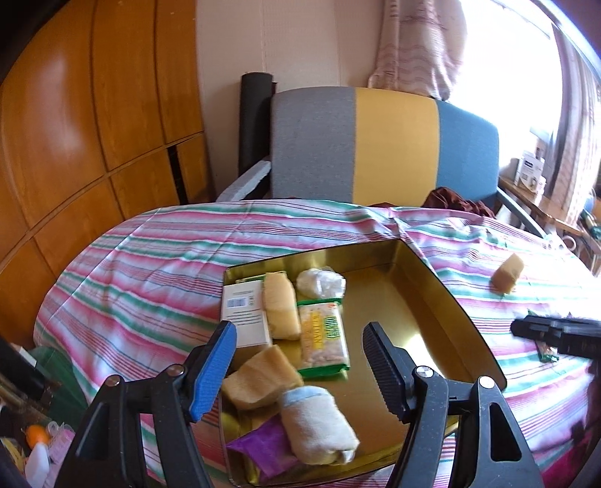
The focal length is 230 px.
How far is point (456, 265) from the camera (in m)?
0.362
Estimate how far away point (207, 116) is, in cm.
112.6
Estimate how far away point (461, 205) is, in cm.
61.8
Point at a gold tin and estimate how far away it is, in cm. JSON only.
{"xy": [439, 287], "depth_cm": 26.6}
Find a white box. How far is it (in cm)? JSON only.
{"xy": [243, 311], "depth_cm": 25.0}
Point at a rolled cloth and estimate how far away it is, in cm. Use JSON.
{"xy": [319, 427], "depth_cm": 14.8}
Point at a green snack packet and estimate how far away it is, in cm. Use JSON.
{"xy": [325, 340], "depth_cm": 24.7}
